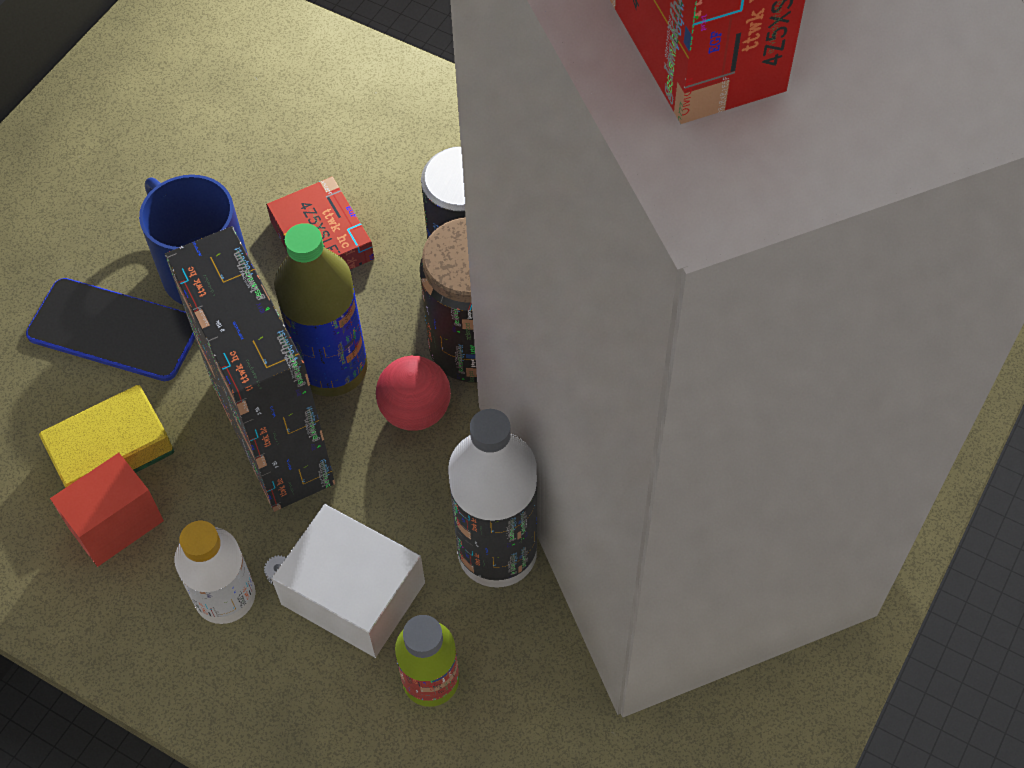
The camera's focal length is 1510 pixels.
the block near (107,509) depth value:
1.26 m
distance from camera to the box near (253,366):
1.16 m
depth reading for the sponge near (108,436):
1.33 m
